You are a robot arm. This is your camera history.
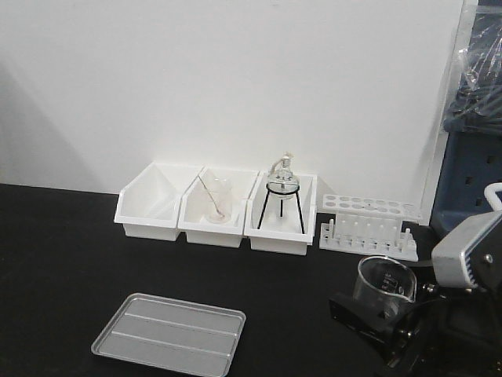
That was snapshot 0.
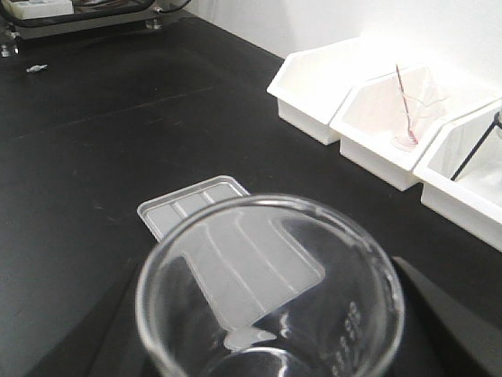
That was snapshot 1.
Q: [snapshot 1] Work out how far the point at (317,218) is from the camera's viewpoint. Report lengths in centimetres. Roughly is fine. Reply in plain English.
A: 12cm or so.
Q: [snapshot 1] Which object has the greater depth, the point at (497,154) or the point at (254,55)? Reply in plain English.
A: The point at (254,55) is further away.
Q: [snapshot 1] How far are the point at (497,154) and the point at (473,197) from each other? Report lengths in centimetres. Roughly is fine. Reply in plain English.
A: I'd say 18cm.
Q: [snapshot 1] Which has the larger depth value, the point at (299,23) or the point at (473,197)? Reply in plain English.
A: Farther: the point at (299,23)
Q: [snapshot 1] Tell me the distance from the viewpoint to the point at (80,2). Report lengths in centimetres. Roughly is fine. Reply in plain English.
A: Its depth is about 120cm.
